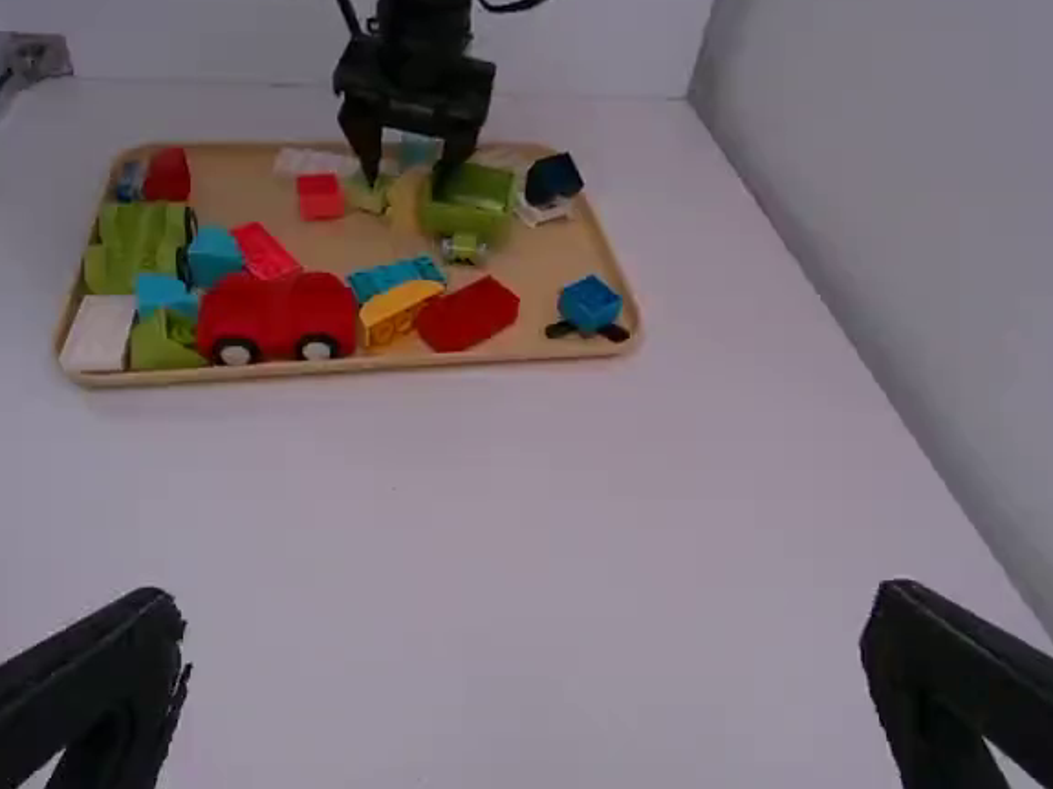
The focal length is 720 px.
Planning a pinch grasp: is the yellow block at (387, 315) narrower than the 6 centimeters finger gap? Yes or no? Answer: yes
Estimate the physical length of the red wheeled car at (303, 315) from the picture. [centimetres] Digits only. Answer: 9.3
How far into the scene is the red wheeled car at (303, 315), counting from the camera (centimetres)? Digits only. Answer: 44.3
